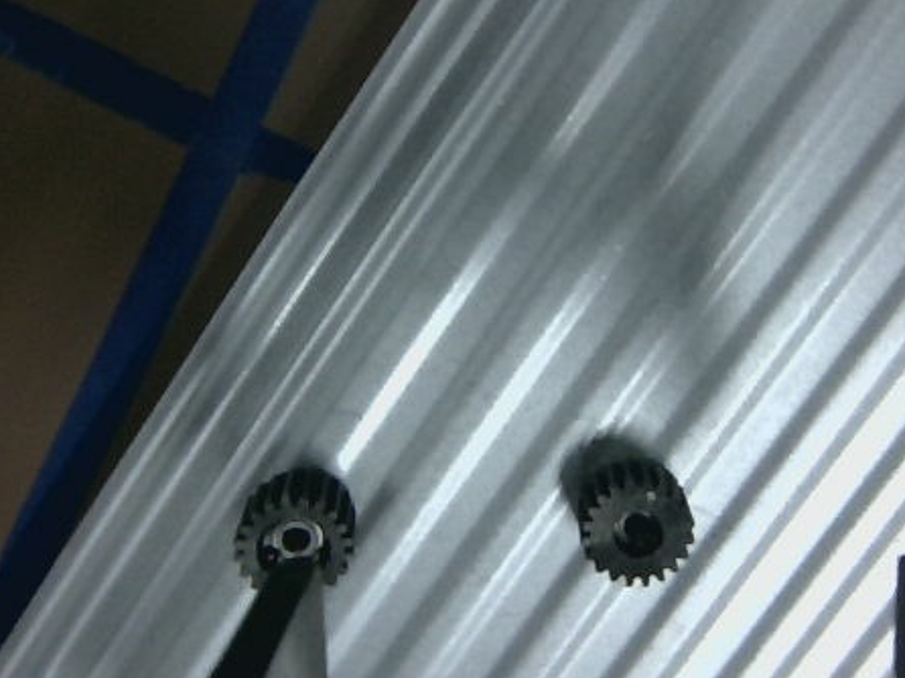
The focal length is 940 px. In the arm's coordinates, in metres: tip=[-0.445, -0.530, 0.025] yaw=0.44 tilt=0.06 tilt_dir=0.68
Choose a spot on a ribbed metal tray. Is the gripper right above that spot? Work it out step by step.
Ribbed metal tray: at (757, 159)
Going straight down, the gripper lands at: (592, 544)
Gap right in the picture ≈ 0.033 m
Gap up in the picture ≈ 0.071 m
Picture right, in the arm's axes = (cos(yaw), sin(yaw)) = (cos(0.44), sin(0.44)) = (0.905, 0.426)
Picture up, in the arm's axes = (-sin(yaw), cos(yaw)) = (-0.426, 0.905)
Move = gap right * picture right + gap up * picture up = 0.033 * (0.905, 0.426) + 0.071 * (-0.426, 0.905) = (0.000, 0.078) m
New position = tip + move = (-0.445, -0.530) + (0.000, 0.078) = (-0.445, -0.452) m
Length of the move = sqrt(0.000^2 + 0.078^2) = 0.078 m
Lined up (within 0.02 m)? 0.078 >= 0.02, so no
